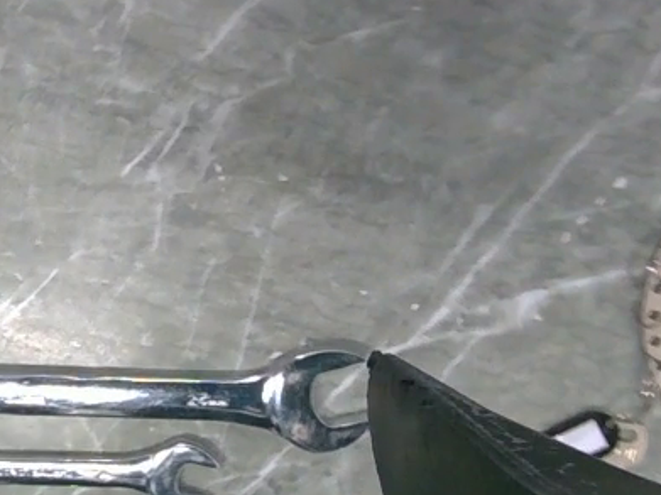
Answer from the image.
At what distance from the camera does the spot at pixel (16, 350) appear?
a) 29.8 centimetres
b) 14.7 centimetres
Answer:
a
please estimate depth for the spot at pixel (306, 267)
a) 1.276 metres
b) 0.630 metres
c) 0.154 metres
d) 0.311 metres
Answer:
d
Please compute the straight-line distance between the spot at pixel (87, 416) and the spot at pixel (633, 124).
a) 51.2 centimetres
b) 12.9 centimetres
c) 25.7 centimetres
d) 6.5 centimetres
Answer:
c
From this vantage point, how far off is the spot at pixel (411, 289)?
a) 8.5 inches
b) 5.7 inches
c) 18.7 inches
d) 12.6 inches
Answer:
d
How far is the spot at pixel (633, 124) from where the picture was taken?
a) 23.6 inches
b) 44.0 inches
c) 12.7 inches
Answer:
c
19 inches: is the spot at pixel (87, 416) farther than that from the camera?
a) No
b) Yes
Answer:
a
